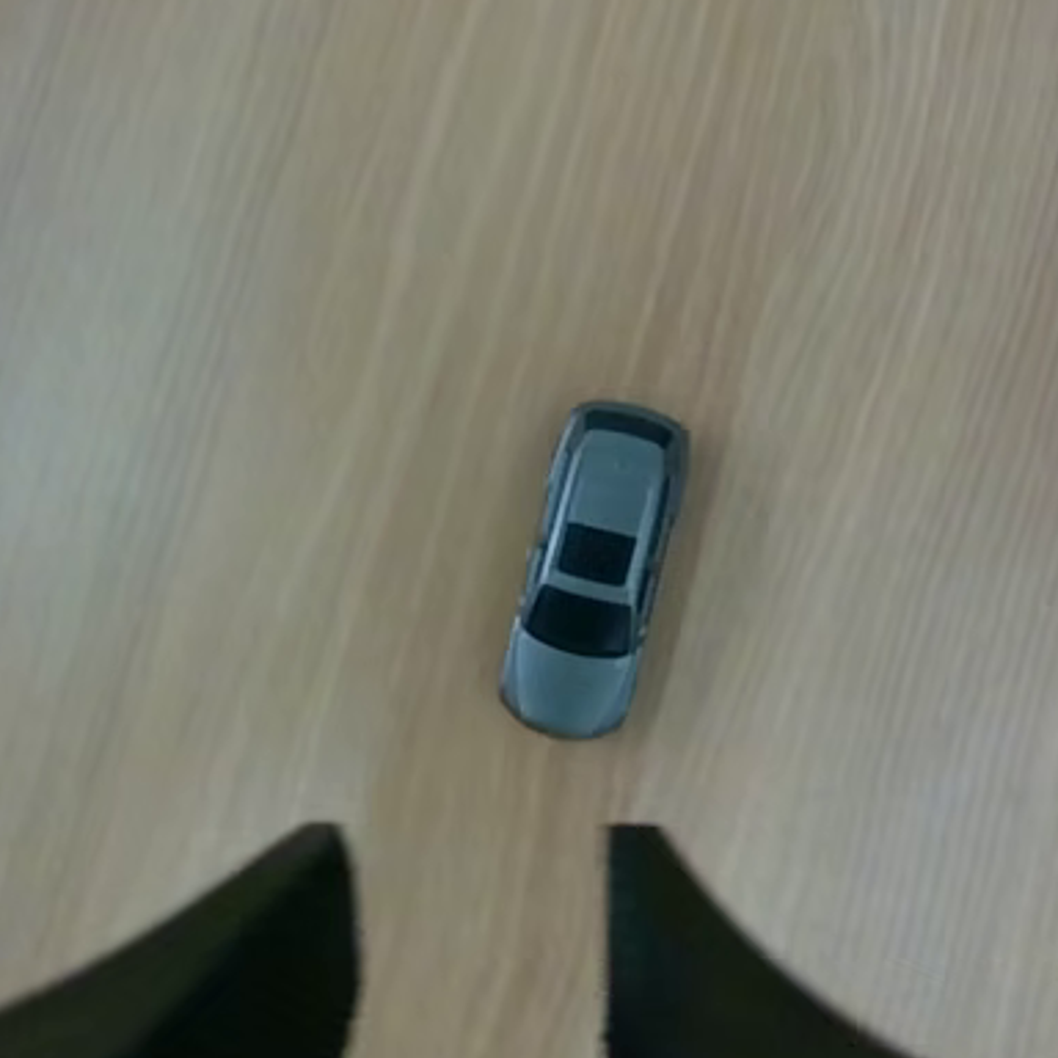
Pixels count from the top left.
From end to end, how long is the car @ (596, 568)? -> 0.067 m.
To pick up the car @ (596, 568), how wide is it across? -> 0.025 m.
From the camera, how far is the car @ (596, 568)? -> 0.207 m.
